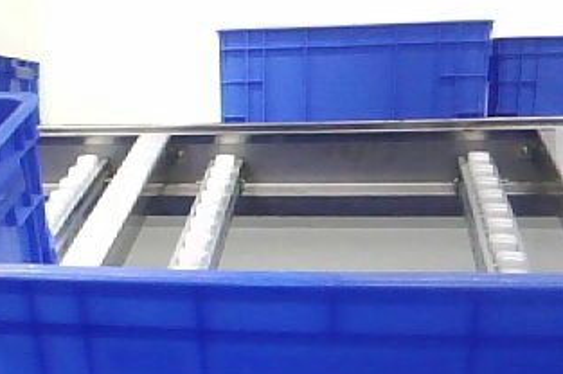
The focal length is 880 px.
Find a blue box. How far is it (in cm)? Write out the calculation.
Pixel: (389, 69)
Endpoints: (221, 75), (489, 69)
Size in pixels = sqrt((489 - 221)^2 + (75 - 69)^2) = 268 px
Actual size ≈ 43.0 cm
Distance from the camera = focal length * actual size / size in pixels = 880 * 43.0 / 268 = 141.2 cm
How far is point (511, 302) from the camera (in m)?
0.437
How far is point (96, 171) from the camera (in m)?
1.101
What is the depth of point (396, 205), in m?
1.114
